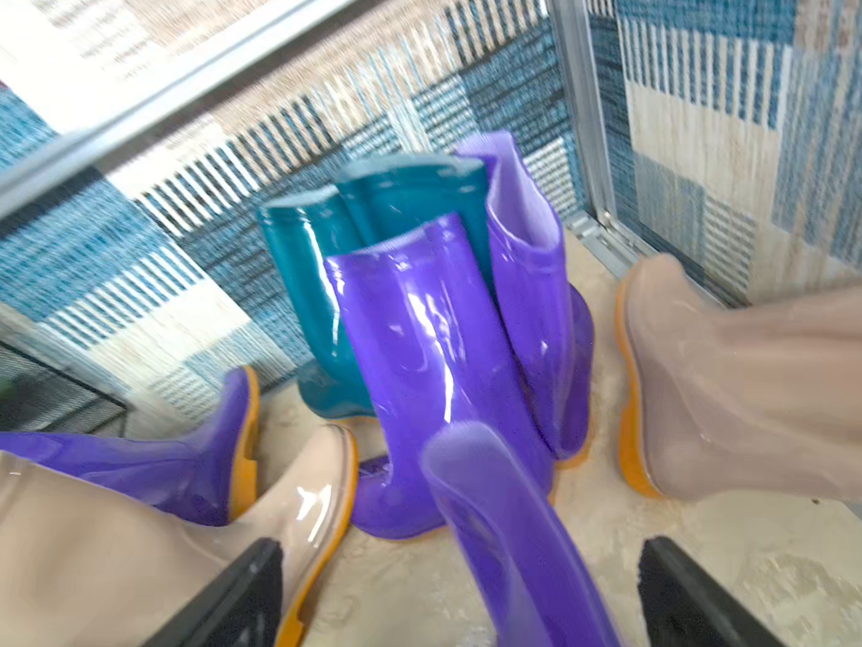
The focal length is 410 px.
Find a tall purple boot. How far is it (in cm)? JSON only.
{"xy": [544, 308], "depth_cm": 24.9}
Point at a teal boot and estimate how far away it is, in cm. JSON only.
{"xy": [319, 236], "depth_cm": 40.2}
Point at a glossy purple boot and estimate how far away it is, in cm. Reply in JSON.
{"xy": [426, 333], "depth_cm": 34.9}
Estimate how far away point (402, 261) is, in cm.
33.7
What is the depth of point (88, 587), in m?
0.28
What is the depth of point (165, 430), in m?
0.70
